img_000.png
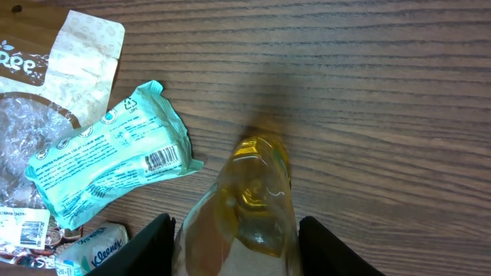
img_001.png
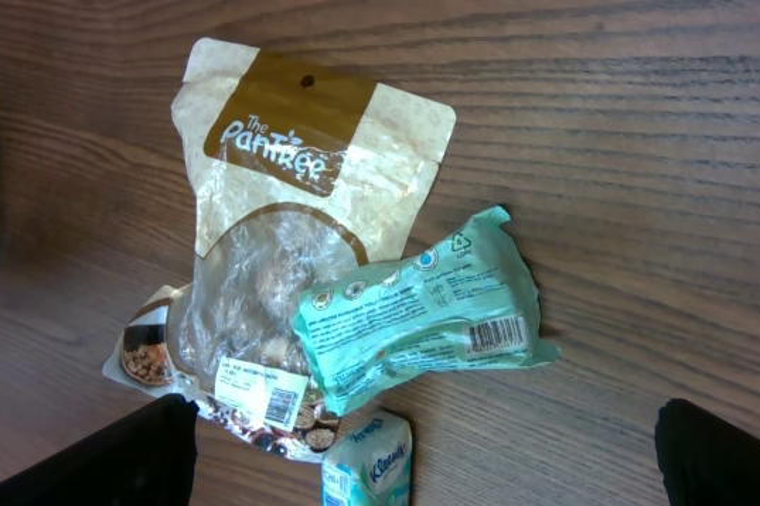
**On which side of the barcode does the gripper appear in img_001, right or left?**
left

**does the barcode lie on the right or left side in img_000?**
left

